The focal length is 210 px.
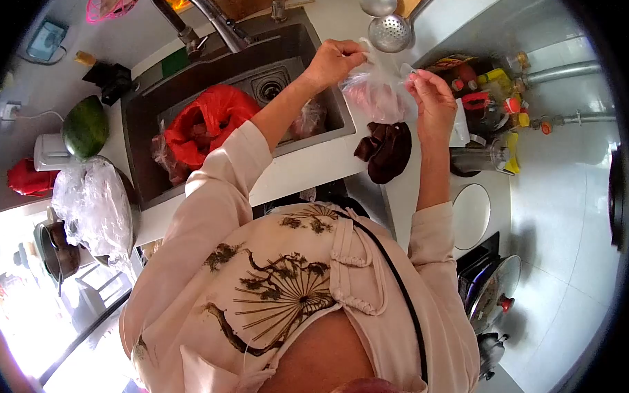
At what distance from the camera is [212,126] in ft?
1.696

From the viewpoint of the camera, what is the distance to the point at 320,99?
617 mm

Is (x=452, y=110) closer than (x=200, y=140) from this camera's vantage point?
Yes

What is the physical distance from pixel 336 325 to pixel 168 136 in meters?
0.653

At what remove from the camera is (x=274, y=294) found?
0.167 metres

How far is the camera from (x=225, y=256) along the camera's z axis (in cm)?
19.4

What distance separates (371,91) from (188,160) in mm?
505

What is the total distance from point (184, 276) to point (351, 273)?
17.1 cm

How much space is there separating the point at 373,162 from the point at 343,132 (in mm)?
112

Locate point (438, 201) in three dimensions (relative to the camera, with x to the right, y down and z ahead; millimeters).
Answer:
(210, 7, 313)

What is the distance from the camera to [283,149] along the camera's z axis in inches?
20.21

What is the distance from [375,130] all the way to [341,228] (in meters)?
0.337

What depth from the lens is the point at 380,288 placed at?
197mm

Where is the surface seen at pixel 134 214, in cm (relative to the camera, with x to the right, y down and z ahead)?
(-53.6, 5.4, 45.8)

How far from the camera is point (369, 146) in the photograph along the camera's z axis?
515mm

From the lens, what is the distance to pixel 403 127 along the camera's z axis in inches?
19.09

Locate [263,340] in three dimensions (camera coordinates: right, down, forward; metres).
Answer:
(-0.039, 0.113, 0.133)

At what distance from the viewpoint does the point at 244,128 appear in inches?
11.39

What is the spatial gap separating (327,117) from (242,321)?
0.622 metres
